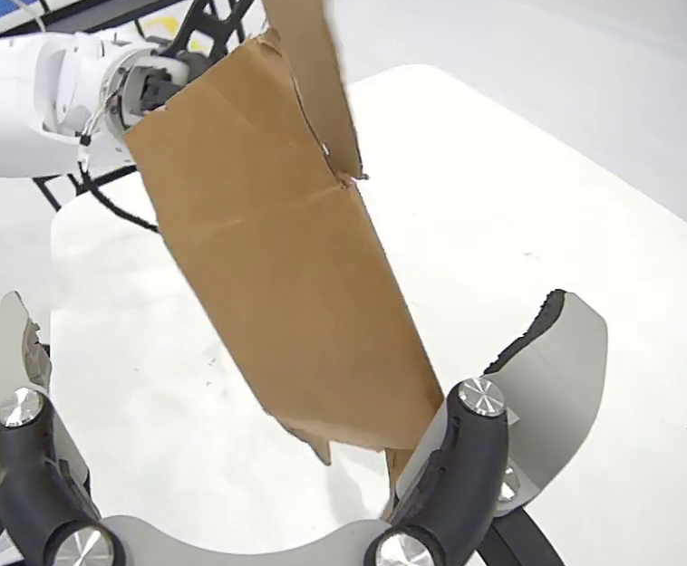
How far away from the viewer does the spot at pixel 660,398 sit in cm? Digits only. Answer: 33.2
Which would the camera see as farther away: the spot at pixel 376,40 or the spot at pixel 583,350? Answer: spot at pixel 376,40
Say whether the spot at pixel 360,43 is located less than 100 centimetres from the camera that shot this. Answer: No.
